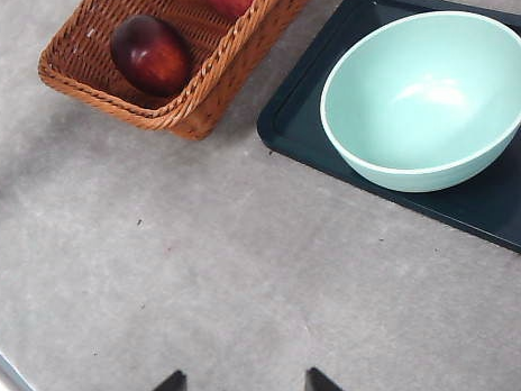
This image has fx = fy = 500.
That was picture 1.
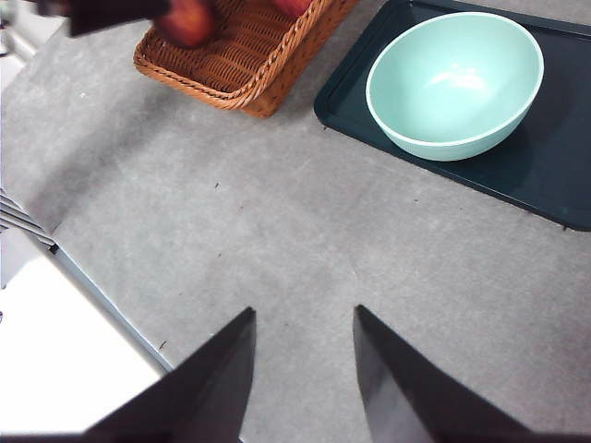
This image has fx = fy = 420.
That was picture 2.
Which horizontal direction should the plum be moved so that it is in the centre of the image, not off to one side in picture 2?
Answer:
Right
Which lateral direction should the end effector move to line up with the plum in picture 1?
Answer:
Left
